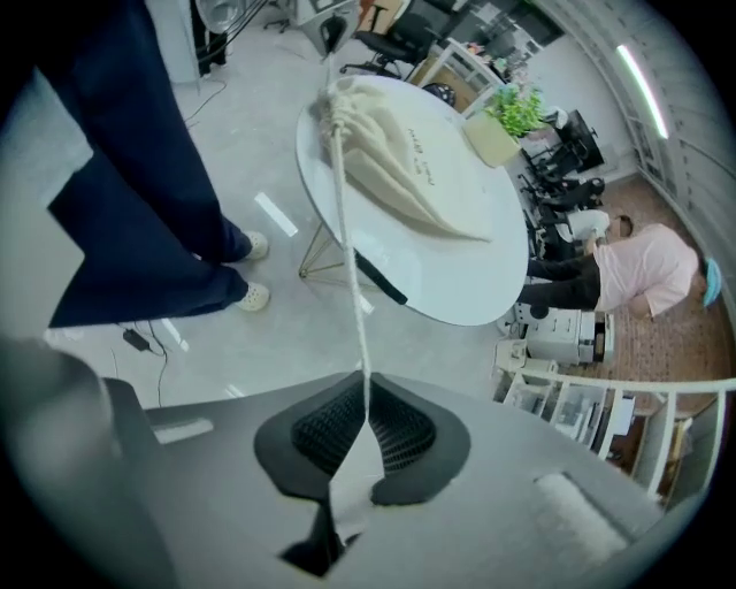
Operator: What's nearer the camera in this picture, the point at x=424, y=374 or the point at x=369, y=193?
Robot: The point at x=369, y=193 is nearer.
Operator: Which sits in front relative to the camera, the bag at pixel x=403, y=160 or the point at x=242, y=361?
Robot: That would be the bag at pixel x=403, y=160.
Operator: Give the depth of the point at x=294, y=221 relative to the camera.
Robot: Close to 80.2 centimeters.
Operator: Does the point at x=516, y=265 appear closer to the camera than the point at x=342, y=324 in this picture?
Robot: Yes.
